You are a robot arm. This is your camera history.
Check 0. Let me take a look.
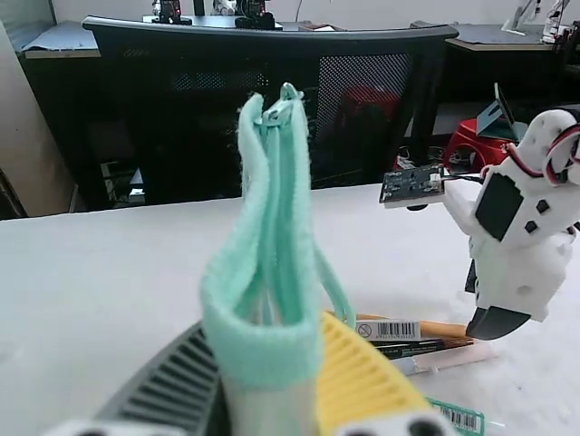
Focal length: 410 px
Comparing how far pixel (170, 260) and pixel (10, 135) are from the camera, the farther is pixel (10, 135).
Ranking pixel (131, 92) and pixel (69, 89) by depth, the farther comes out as pixel (69, 89).
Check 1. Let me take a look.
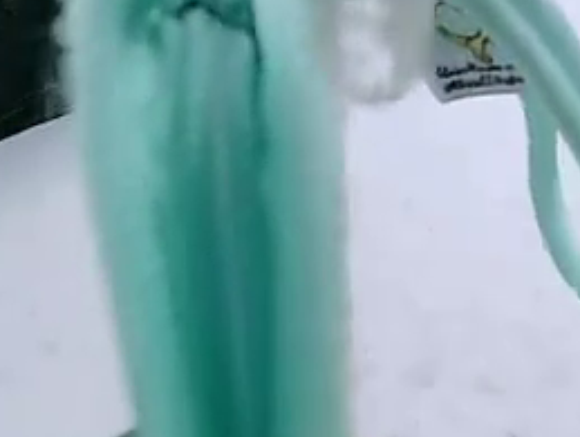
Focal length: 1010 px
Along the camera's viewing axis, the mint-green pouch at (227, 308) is 4 inches out.
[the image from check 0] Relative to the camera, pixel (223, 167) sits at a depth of 25 inches.
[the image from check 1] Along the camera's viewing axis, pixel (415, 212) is 17 inches out.
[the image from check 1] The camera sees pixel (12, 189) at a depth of 19 inches.
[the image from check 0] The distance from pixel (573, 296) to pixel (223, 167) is 19 inches.
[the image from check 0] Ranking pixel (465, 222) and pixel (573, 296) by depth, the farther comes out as pixel (573, 296).
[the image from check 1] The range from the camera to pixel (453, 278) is 16 inches.
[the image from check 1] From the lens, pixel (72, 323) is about 16 inches away.
